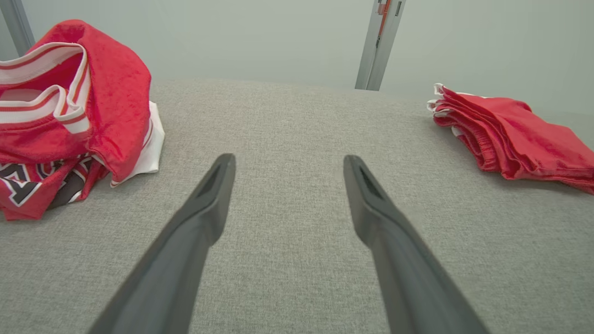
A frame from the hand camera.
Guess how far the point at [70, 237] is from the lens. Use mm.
Roughly 200 millimeters

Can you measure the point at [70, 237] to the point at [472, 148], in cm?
Roughly 41.7 centimeters

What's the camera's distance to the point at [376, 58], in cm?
Roughly 75.6 centimeters

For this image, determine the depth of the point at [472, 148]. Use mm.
Roughly 330 millimeters

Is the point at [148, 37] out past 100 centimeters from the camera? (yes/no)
No

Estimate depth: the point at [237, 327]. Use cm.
Roughly 17.6 centimeters

